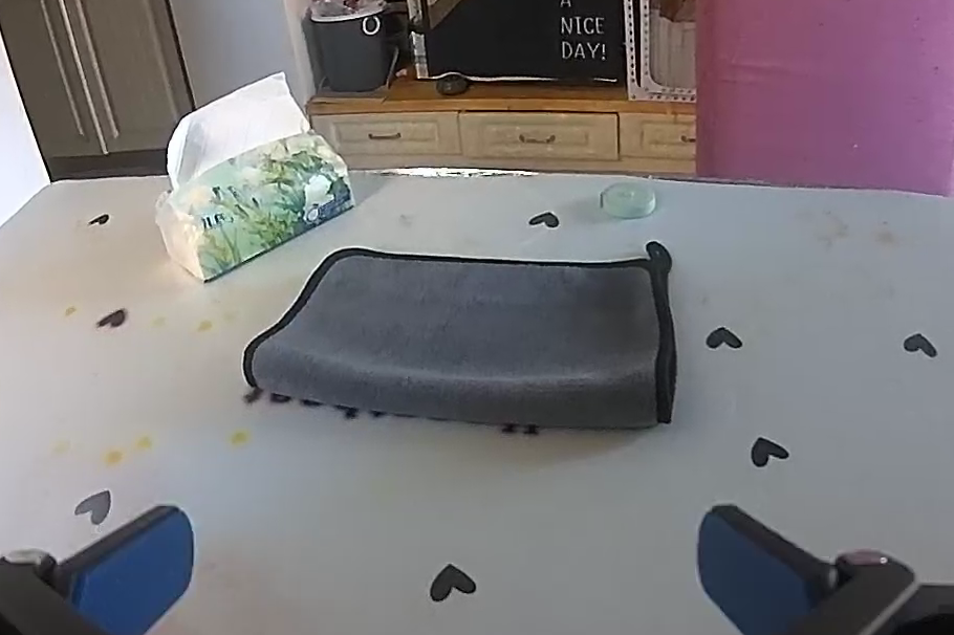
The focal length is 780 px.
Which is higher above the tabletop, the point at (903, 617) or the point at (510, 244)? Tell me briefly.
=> It's the point at (903, 617).
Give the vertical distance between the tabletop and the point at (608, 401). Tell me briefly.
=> Its height is 2.3 centimeters.
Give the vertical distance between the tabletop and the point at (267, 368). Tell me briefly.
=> It's 2.5 centimeters up.
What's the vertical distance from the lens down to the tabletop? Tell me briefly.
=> The camera is at 36.2 centimeters.
